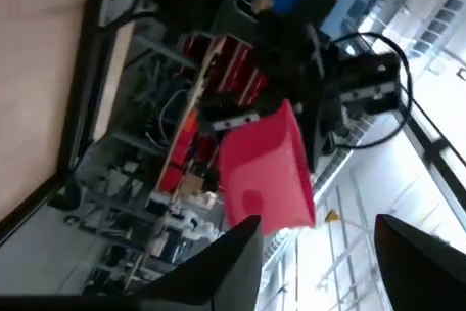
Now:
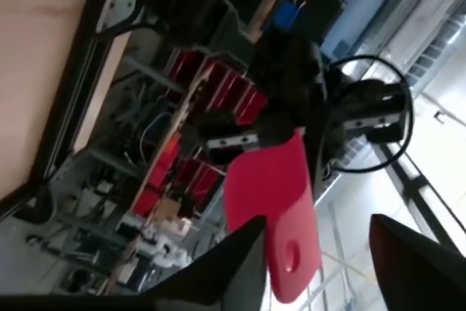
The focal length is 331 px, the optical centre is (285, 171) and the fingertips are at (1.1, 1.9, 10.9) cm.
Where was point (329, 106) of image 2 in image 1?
[324, 82]
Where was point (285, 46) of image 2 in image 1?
[282, 29]
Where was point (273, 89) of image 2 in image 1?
[272, 69]
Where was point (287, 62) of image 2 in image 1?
[284, 44]
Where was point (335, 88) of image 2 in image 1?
[335, 64]
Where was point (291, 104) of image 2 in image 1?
[291, 81]
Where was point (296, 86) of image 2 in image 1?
[294, 64]
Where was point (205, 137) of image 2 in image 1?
[210, 119]
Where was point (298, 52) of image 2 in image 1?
[294, 34]
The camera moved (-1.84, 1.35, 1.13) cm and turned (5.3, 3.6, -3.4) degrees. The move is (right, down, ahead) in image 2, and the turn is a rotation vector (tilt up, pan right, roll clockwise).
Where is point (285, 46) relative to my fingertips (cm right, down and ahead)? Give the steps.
Match in image 1: (282, 29)
Lens distortion: small
Without the rotation = (282, 29) rotated by (-5.3, -3.6, 3.4) degrees = (269, 63)
Shift in y = 63 - 46 = 17 px
Pixels from centre = 63 - 171 = -108 px
Depth = (focal length · move down - pixels from centre · move ahead) / shift = (331 · 1.35 - (-108) · 1.13) / 17 = (446.85 - (-122.04)) / 17 = 568.89 / 17 = 33.5 cm
Right of the camera = (x - centre x) · depth / focal length = (285 - 285) · 33.5 / 331 = 0.0 cm
Down from the camera = (y - centre y) · depth / focal length = (46 - 171) · 33.5 / 331 = -12.7 cm
From the fingertips = (right, down, depth) - fingertips = (0.0, -12.7, 33.5) - (1.1, 1.9, 10.9) = (-1.1, -14.6, 22.6) cm
If I closed now, would that point be between the fingertips? no
